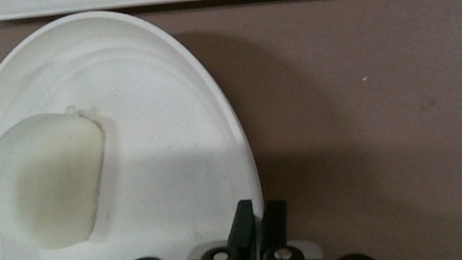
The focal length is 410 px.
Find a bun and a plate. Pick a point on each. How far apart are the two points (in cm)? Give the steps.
Bun: at (45, 182), depth ≈ 18.4 cm
Plate: at (160, 167), depth ≈ 20.3 cm
Gap across the image ≈ 4.6 cm
Depth gap = 20.3 − 18.4 = 1.9 cm
Total distance = √(gap across the image² + depth gap²) = √(4.6² + 1.9²) = 5.0 cm
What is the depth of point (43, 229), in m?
0.18
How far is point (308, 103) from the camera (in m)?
0.20
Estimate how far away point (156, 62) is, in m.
0.20
